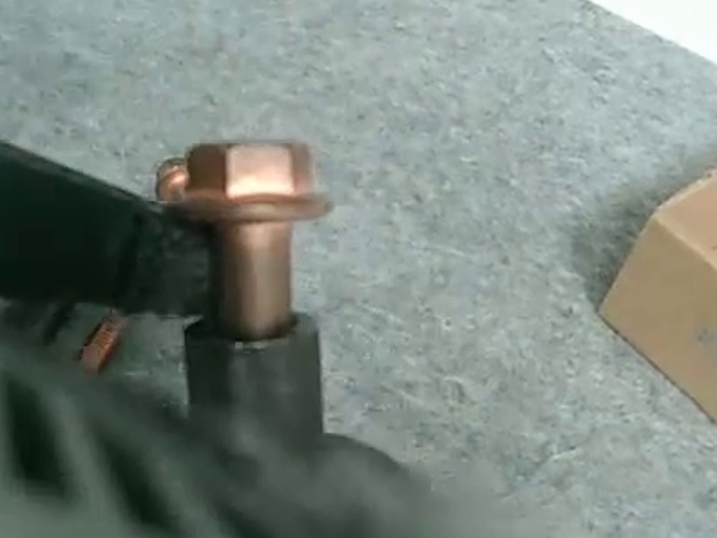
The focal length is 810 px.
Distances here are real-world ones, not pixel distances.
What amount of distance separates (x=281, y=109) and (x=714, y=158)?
0.676ft

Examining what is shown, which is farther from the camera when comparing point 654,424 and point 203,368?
point 654,424

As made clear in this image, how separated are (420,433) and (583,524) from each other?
5.5 centimetres

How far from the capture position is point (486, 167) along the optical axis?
368mm

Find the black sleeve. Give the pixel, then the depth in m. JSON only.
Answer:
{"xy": [250, 379], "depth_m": 0.108}

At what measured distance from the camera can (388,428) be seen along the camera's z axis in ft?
0.852

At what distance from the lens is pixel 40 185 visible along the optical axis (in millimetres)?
103

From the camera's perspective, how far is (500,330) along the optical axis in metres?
0.299

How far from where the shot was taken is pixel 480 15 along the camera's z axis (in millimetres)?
470

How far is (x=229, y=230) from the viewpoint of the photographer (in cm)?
10.6

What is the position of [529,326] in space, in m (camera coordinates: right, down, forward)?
(0.062, 0.021, 0.303)

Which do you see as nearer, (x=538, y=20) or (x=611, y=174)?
(x=611, y=174)

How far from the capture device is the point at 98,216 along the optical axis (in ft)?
0.350

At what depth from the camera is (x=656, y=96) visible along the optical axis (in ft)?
1.427

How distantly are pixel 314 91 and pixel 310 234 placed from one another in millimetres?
101

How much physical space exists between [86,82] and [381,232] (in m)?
0.156

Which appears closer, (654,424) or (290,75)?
(654,424)

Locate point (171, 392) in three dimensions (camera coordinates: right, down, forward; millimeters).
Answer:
(-60, 39, 256)
